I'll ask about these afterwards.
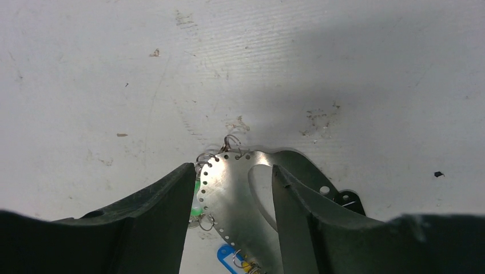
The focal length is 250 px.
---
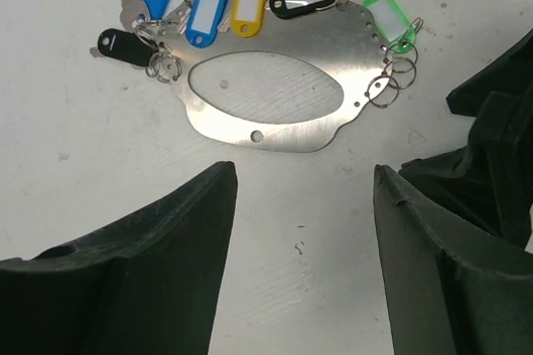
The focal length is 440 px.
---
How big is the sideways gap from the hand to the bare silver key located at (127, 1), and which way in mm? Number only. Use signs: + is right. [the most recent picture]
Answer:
-142
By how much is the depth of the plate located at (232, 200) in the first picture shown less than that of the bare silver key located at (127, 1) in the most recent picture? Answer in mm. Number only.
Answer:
81
